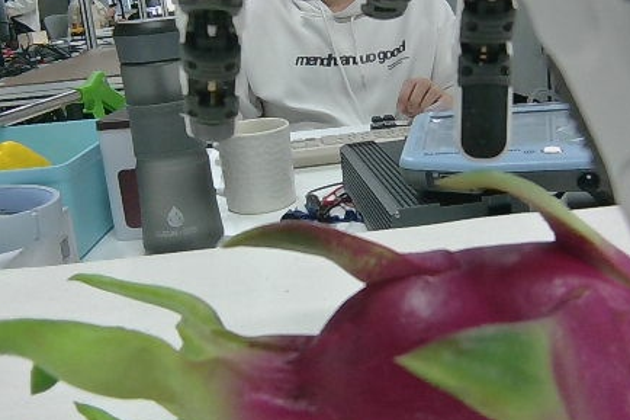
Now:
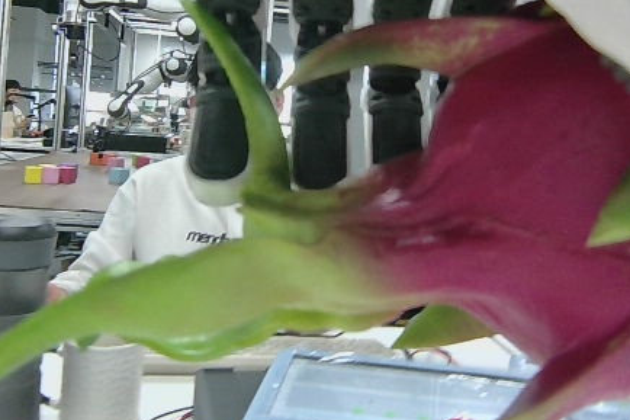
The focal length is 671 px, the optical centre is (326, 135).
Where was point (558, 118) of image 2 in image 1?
out of view
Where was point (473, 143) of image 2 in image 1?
out of view
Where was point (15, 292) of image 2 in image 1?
[171, 81]
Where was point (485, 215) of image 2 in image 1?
out of view
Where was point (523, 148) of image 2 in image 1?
out of view
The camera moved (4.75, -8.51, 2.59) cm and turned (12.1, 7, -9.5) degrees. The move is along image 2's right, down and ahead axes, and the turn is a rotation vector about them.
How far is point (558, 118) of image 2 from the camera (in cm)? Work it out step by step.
Match in image 1: out of view, so can't triangulate
Depth ≈ 10.5 cm
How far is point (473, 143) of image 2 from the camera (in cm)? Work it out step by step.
Match in image 1: out of view, so can't triangulate
Depth ≈ 11.1 cm
